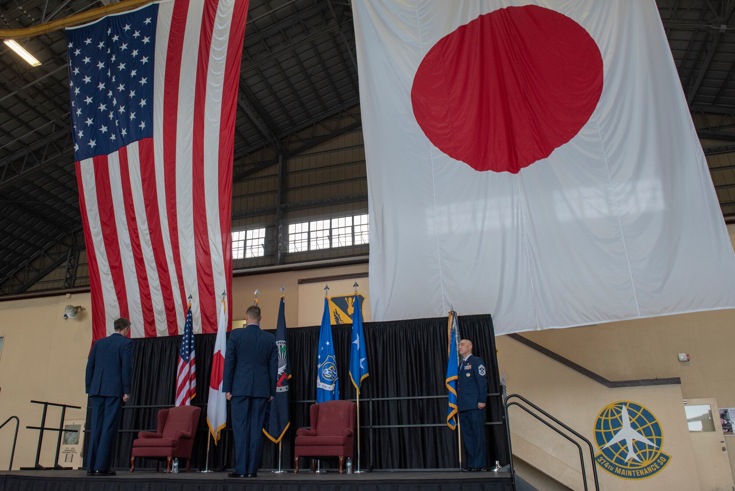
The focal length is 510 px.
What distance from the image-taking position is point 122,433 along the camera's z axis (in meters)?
6.63

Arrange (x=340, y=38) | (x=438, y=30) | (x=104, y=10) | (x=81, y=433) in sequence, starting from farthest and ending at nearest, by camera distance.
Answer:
(x=340, y=38) → (x=81, y=433) → (x=104, y=10) → (x=438, y=30)

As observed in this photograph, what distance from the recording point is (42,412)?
30.1ft

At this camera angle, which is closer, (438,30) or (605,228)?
(605,228)

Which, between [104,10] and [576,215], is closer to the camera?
[576,215]

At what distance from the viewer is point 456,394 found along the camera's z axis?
5359mm

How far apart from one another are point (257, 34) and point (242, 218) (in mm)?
7076

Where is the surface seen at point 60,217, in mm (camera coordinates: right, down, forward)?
(-12235, -1128, 20438)

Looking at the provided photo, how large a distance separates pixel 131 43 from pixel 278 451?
602 centimetres

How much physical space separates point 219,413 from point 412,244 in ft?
9.91

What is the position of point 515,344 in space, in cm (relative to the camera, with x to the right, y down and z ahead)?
(222, 149, 773)

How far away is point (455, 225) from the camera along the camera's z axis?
571 centimetres

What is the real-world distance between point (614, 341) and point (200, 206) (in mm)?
6874

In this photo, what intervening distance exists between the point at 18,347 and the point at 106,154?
521cm

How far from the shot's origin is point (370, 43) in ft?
21.0

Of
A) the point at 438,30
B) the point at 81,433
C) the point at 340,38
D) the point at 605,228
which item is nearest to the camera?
the point at 605,228

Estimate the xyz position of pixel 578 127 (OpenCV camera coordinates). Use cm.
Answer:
(230, -128, 558)

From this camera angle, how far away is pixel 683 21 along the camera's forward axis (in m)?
13.2

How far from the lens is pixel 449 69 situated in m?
6.12

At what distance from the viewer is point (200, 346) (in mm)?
6789

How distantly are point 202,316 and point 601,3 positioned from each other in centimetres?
599

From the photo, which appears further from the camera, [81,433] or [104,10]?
[81,433]

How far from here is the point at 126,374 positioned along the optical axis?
16.4 feet
